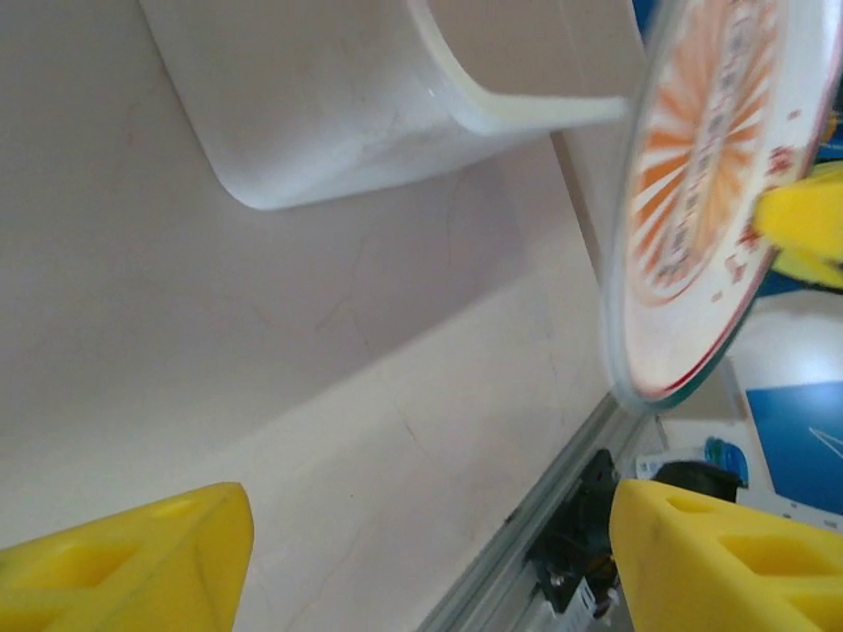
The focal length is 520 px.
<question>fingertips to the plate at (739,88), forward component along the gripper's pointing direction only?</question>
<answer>127 mm.</answer>
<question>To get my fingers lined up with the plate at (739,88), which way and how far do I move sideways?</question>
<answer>Right: 108 mm.</answer>
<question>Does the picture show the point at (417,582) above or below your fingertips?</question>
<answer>Below.</answer>
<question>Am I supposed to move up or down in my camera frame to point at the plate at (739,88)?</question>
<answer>Up.</answer>
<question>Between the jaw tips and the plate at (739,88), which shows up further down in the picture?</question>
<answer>The jaw tips.</answer>
